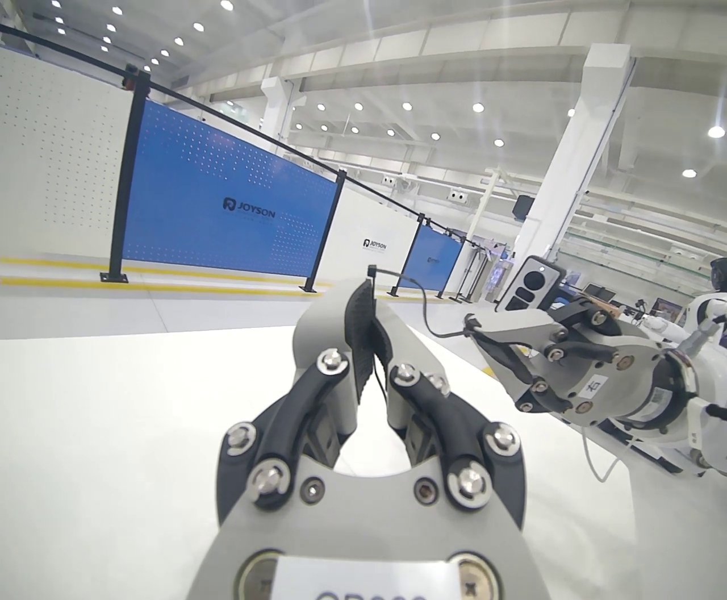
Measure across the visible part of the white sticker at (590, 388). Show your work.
True size ~ 2.0 cm
Opposite edges: (584, 397), (602, 375)
Size in pixels = sqrt((602 - 584)**2 + (397 - 375)**2) = 28 px
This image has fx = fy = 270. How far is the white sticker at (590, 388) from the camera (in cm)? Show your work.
Distance from the camera = focal length * true size / size in pixels = 270 * 2.0 / 28 = 19.3 cm
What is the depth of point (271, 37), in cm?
439.9
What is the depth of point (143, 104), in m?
1.318
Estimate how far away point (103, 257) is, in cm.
153.8
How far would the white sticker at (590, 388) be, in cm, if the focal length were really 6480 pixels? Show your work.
Distance from the camera = focal length * true size / size in pixels = 6480 * 2.0 / 28 = 462.9 cm
